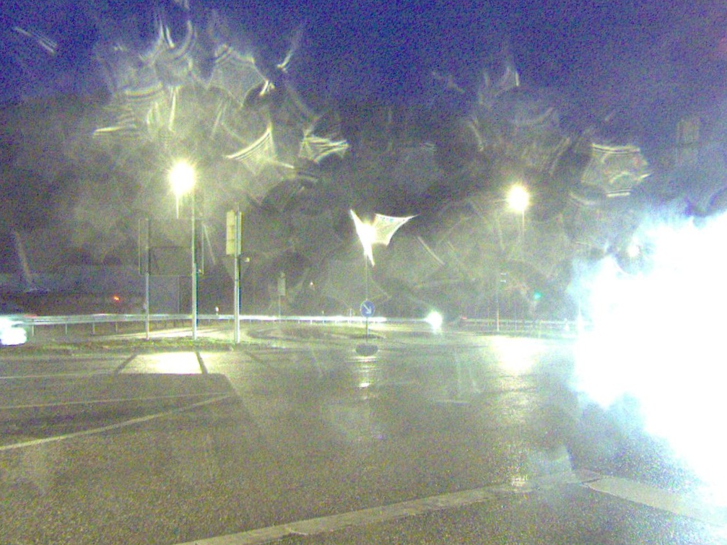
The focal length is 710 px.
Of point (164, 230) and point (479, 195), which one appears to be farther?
point (479, 195)

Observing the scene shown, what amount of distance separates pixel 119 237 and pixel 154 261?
114 cm

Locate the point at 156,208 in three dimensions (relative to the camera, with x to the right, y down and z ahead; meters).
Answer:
(-5.71, -1.68, 19.03)

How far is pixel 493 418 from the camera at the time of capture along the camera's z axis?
8328 mm

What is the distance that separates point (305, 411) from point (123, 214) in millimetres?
12354

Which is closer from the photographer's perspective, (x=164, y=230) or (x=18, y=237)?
(x=164, y=230)

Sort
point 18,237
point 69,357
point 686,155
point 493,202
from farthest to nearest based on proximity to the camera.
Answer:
point 18,237
point 493,202
point 686,155
point 69,357

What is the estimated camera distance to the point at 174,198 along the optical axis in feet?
62.5

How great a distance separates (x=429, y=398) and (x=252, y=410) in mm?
2522

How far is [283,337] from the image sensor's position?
20.7 m

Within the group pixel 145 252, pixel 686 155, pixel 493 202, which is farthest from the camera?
pixel 493 202

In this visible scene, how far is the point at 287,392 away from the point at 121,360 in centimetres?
493

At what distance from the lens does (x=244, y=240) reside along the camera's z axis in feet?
62.0

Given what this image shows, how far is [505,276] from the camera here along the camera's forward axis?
118 ft

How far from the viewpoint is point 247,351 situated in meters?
15.5

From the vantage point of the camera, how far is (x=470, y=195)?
36.2 metres

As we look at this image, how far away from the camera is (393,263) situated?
25558 mm

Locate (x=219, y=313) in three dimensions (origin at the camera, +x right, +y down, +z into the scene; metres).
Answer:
(-10.28, 2.78, 49.61)

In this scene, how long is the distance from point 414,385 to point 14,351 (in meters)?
8.77

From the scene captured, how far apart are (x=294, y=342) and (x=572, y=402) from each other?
9.33 meters

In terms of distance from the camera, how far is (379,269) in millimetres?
25573

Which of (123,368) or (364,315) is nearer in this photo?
(123,368)

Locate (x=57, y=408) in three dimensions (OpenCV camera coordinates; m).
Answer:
(-3.56, 1.52, 7.87)
